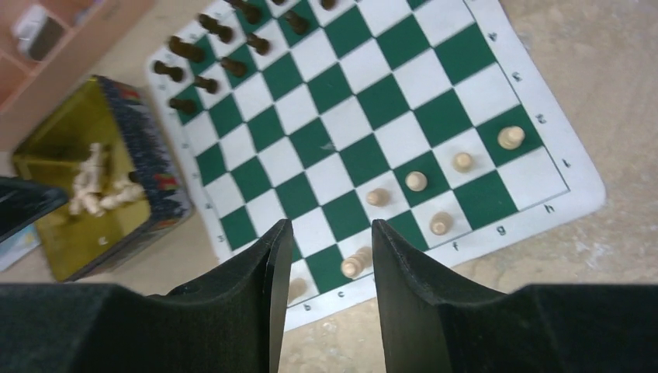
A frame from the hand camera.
Where along the depth axis is the point at (399, 223), counting from the camera? Measure in centimetres. Number only.
28.8
is the point at (403, 269) more distant from the lens than the point at (86, 53)
Write 1 for yes and 0 for no.
0
Give me the depth of the point at (559, 99). Measure in centimetres. Number only.
24.7
How far is the point at (403, 43) from me, looking through this camera? Measure in centimetres. Number only.
28.4
The point at (618, 97) is how far from the camera? Measure in centimetres. Number only.
23.5
Distance of the point at (86, 53) relative to the point at (399, 223)? Measure in centimetres. Number only.
41.2
